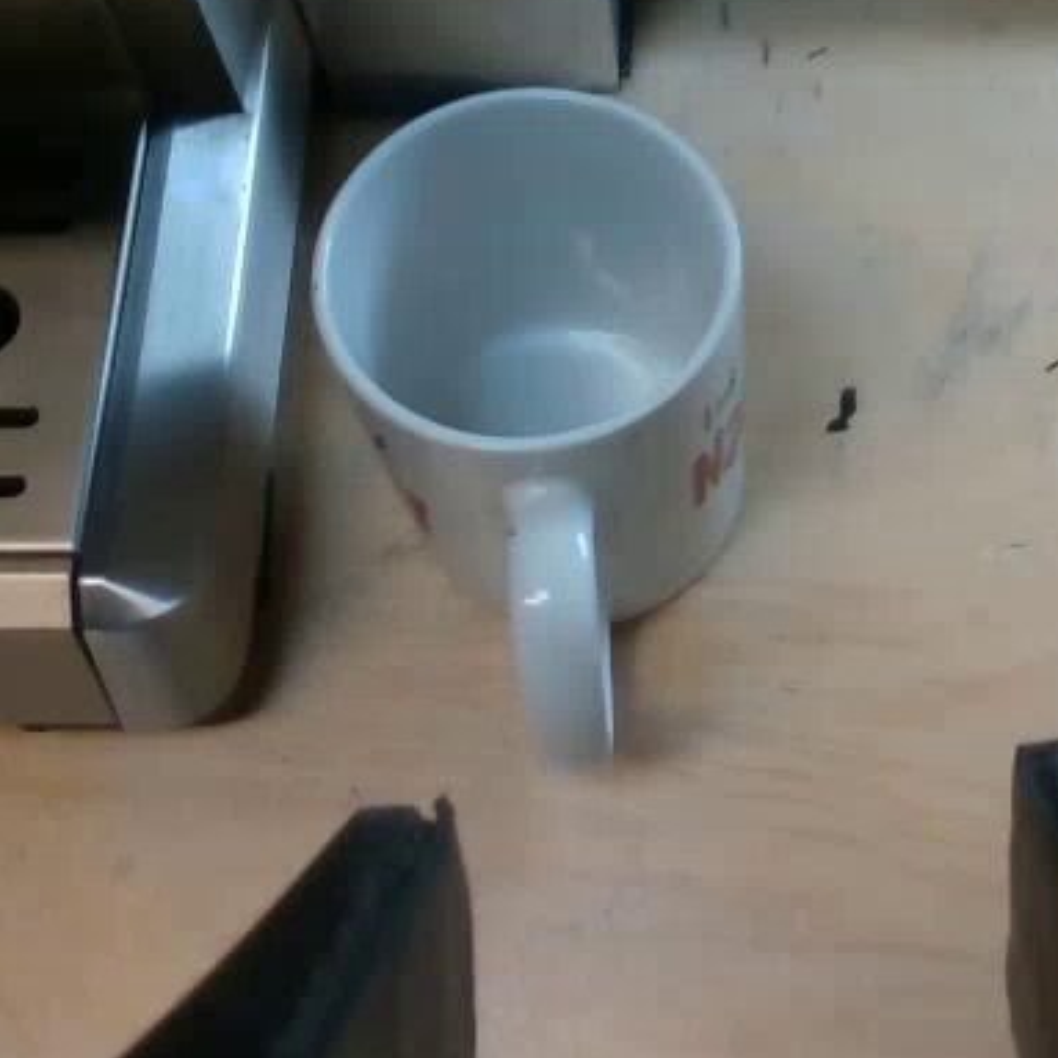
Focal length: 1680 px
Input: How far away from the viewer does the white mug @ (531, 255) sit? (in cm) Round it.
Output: 38cm
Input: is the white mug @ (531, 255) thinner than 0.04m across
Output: nope
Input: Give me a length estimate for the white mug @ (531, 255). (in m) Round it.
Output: 0.12m
